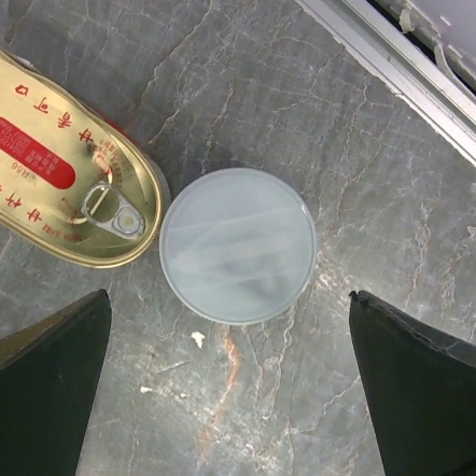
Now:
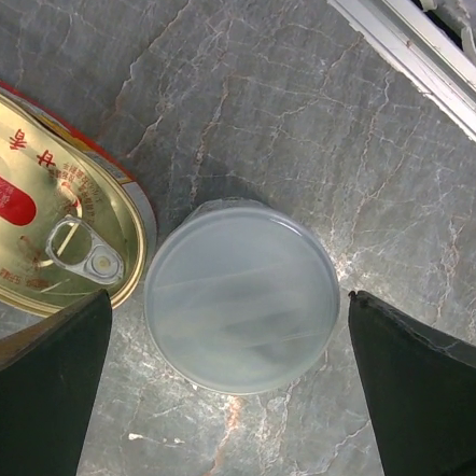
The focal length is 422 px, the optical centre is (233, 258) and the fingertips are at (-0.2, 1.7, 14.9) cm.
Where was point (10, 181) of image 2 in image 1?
[56, 153]
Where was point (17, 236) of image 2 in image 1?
[59, 197]
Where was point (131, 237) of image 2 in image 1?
[151, 200]
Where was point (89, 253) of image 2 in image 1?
[117, 213]
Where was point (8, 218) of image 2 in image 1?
[52, 182]
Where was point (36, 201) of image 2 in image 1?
[75, 170]
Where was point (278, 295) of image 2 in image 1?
[268, 239]
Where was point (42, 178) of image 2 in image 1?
[82, 151]
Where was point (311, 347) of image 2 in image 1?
[294, 283]
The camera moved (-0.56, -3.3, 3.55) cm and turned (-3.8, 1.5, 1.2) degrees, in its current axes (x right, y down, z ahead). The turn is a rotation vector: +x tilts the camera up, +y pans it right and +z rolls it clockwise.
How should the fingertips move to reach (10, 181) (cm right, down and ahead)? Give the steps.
Match in image 1: (56, 153)
Lens distortion: small
Without the rotation = (56, 153) rotated by (3.8, -1.5, -1.2) degrees = (37, 125)
Parallax in y = 125 - 181 = -56 px
Pixels from centre = 125 - 258 = -133 px
Depth = (focal length * move down - pixels from centre * move ahead) / parallax = (422 * (-3.3) - (-133) * 3.55) / (-56) = (-1392.6 - (-472.15)) / (-56) = -920.45 / (-56) = 16.4 cm
Right of the camera = (x - centre x) * depth / focal length = (10 - 233) * 16.4 / 422 = -8.7 cm
Down from the camera = (y - centre y) * depth / focal length = (181 - 258) * 16.4 / 422 = -3.0 cm
Offset = (right, down, depth) - fingertips = (-8.7, -3.0, 16.4) - (-0.2, 1.7, 14.9) = (-8.5, -4.7, 1.5) cm
Between the fingers? no
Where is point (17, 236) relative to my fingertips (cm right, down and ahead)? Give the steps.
Match in image 1: (59, 197)
Lens distortion: small
Without the rotation = (59, 197) rotated by (3.8, -1.5, -1.2) degrees = (42, 171)
Parallax in y = 171 - 236 = -65 px
Pixels from centre = 171 - 258 = -87 px
Depth = (focal length * move down - pixels from centre * move ahead) / parallax = (422 * (-3.3) - (-87) * 3.55) / (-65) = (-1392.6 - (-308.85)) / (-65) = -1083.75 / (-65) = 16.7 cm
Right of the camera = (x - centre x) * depth / focal length = (17 - 233) * 16.7 / 422 = -8.5 cm
Down from the camera = (y - centre y) * depth / focal length = (236 - 258) * 16.7 / 422 = -0.9 cm
Offset = (right, down, depth) - fingertips = (-8.5, -0.9, 16.7) - (-0.2, 1.7, 14.9) = (-8.3, -2.6, 1.8) cm
Between the fingers? no
